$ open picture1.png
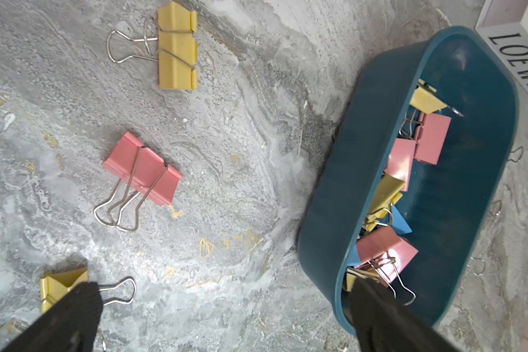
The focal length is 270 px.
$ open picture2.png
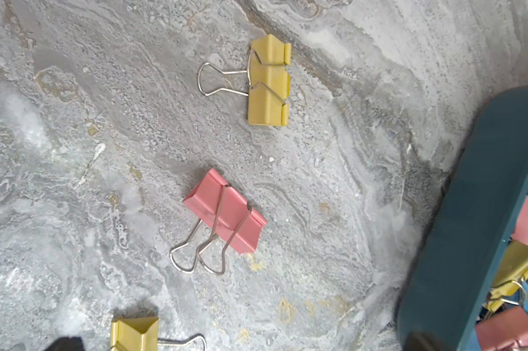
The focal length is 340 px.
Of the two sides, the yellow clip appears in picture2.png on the left.
